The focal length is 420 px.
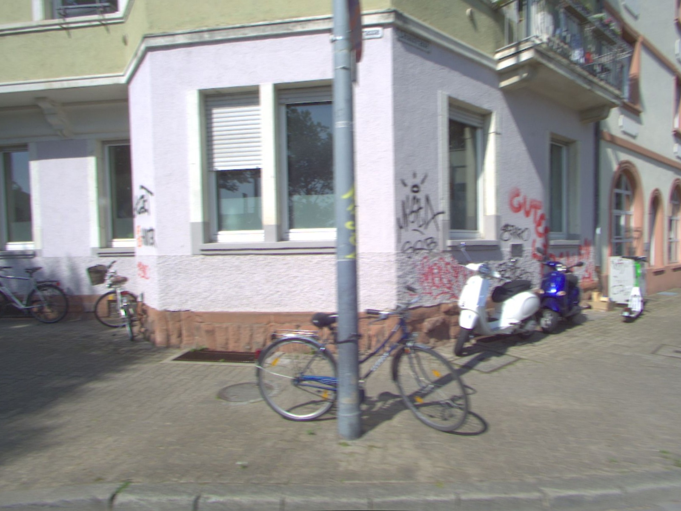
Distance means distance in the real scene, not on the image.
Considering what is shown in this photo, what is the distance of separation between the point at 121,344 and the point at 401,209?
14.8 feet

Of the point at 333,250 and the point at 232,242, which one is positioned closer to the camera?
the point at 333,250

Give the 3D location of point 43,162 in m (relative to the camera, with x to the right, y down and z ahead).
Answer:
(-6.38, -1.92, 9.37)

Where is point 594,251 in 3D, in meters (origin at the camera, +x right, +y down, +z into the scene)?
(5.69, -0.07, 9.09)

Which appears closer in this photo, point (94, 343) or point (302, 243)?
point (302, 243)

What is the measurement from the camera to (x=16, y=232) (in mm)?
9198

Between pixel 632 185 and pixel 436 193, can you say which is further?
pixel 632 185

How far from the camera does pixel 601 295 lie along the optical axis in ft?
28.8

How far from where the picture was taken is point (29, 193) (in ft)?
32.2

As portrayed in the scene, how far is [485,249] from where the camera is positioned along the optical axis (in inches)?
255

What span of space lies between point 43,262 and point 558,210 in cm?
1074

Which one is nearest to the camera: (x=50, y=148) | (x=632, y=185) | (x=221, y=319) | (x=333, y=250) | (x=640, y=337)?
(x=333, y=250)

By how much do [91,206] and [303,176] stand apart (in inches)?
263

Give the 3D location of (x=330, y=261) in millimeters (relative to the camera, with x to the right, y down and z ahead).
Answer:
(-123, 74, 5551)

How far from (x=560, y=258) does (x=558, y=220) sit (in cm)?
124

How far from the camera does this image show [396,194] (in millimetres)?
5337

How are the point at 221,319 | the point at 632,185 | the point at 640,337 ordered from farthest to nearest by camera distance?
the point at 632,185 > the point at 640,337 > the point at 221,319

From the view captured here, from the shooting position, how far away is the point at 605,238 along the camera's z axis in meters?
9.49

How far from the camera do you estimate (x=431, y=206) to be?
18.8ft

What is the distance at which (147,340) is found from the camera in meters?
6.46

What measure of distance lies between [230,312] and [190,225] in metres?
1.31

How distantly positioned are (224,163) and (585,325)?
655 centimetres

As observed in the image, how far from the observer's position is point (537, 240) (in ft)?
24.8
